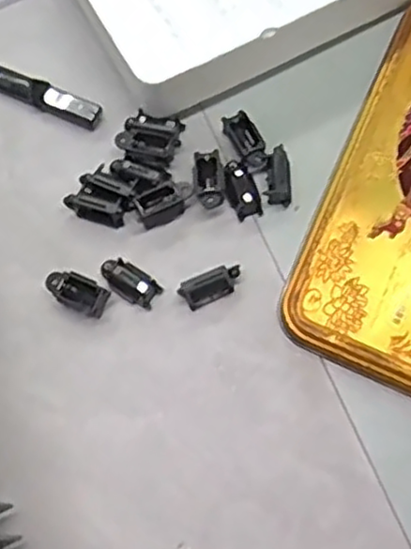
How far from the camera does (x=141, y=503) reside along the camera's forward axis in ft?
1.181

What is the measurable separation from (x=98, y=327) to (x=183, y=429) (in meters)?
0.072

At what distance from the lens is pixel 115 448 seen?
36.9 centimetres

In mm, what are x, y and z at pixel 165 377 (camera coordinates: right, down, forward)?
(-21, 55, 380)

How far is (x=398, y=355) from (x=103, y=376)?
0.155 m

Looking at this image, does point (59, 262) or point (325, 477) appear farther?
point (59, 262)

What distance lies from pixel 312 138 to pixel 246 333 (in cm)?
12.4

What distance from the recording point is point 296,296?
0.375 metres

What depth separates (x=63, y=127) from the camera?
430mm

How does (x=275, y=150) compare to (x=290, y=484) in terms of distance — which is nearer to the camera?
(x=290, y=484)

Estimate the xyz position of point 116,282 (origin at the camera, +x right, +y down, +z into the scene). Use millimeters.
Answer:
(-49, 5, 390)

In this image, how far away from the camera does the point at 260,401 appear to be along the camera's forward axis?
0.374 m

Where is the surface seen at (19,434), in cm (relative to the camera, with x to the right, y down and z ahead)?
(-9.7, 8.3, 37.2)

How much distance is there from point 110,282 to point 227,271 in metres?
0.066

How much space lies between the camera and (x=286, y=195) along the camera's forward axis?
0.397 m

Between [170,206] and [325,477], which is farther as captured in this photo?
[170,206]

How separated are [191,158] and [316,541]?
0.215 metres

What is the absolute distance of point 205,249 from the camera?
0.401 meters

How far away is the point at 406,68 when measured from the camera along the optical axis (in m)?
0.413

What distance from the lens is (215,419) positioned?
37.1cm
